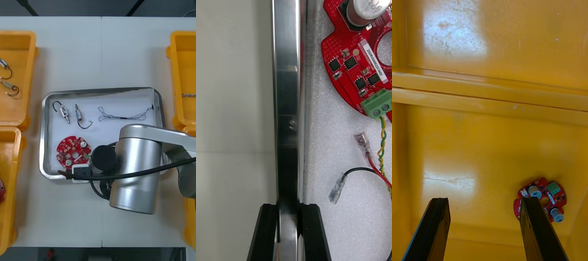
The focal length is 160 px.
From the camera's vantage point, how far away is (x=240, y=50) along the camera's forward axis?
0.10 m

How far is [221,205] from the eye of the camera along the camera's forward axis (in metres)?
0.13

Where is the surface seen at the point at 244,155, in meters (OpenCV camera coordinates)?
(-0.034, 0.019, 0.119)

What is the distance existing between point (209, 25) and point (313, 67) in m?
0.07

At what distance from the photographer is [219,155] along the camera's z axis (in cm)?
12.0

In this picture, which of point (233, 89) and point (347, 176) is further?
point (347, 176)

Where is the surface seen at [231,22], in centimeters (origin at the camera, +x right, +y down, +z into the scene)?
(-3.5, -6.4, 9.4)

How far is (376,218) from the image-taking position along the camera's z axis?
0.459ft

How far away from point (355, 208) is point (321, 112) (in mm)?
89

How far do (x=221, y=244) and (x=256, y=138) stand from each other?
112 mm

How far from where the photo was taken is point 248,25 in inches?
3.73

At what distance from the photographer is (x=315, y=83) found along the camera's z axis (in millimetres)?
106

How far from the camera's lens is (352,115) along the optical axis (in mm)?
113

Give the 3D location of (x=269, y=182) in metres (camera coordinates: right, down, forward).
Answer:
(-0.016, 0.040, 0.125)

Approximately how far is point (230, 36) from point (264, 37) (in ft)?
0.07

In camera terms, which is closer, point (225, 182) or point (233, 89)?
point (233, 89)

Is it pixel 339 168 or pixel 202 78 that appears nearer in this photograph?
pixel 202 78

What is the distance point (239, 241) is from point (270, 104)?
12.9 centimetres

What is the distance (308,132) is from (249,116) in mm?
42

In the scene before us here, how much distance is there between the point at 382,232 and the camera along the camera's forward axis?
0.14 metres

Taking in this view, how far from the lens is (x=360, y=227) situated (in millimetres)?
142
